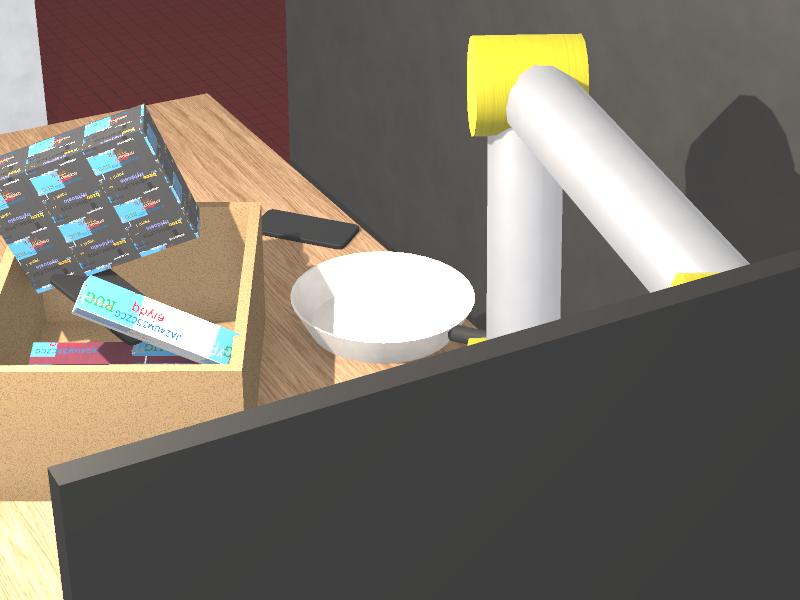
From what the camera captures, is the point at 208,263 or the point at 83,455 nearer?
the point at 83,455

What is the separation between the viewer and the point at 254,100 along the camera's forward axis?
4977 millimetres

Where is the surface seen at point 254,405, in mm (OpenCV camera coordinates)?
(-172, 125, 1959)

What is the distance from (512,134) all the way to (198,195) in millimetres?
931

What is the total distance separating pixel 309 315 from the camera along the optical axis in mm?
2174

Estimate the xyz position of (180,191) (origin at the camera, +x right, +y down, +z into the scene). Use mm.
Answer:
(-261, -129, 1968)

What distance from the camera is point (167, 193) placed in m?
1.946

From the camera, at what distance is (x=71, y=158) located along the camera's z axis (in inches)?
75.04

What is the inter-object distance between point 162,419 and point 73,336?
396mm

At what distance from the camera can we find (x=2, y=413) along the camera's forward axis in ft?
5.836

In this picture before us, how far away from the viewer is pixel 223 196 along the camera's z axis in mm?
2499

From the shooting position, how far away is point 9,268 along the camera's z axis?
1949mm

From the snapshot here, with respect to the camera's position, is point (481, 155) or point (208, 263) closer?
point (208, 263)

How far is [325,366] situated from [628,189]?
71.7 centimetres

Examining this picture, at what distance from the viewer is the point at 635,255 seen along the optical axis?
142.2 centimetres

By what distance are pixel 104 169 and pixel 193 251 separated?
23.6 centimetres

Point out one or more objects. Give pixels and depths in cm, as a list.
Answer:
- phone (308, 229): 239.0 cm

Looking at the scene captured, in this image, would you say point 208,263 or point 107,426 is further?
point 208,263
